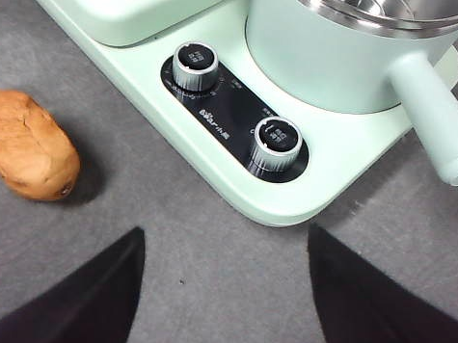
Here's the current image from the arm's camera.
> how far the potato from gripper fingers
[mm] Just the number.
223
